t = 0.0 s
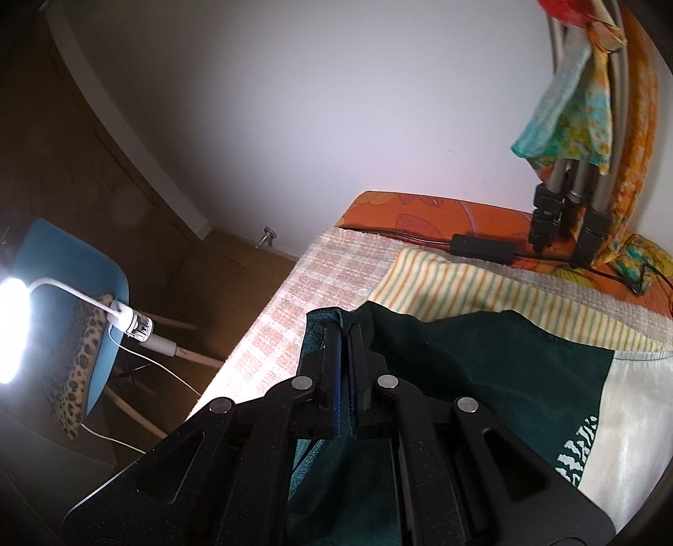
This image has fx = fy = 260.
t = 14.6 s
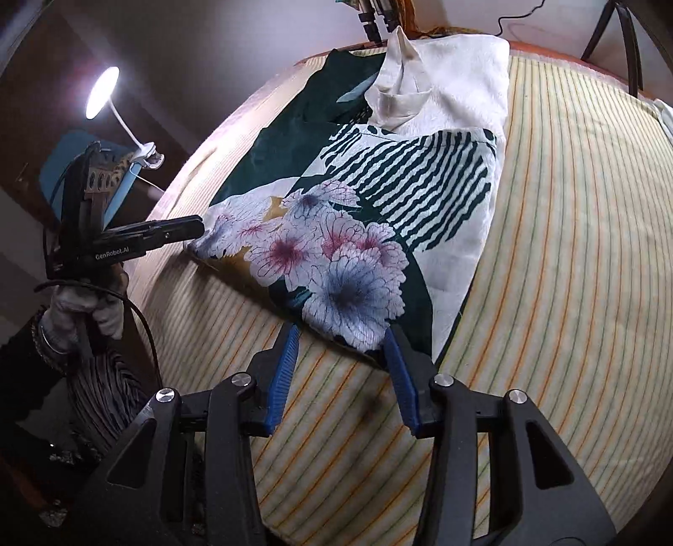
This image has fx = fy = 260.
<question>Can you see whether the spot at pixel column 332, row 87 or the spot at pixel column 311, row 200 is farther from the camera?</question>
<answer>spot at pixel column 332, row 87</answer>
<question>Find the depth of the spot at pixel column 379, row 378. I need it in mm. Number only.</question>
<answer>112</answer>
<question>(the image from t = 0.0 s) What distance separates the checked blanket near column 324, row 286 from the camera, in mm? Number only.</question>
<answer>291</answer>
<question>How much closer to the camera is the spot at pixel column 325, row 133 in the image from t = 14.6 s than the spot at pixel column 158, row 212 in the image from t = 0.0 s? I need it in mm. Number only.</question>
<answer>867</answer>
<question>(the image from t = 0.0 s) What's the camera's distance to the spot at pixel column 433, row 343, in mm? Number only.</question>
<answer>170</answer>
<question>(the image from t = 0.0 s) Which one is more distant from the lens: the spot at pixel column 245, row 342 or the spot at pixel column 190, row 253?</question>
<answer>spot at pixel column 190, row 253</answer>
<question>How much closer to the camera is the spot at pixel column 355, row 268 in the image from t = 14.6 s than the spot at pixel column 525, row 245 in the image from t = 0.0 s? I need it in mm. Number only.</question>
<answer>75</answer>
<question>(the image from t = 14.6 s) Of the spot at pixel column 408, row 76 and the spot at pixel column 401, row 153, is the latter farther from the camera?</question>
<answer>no</answer>
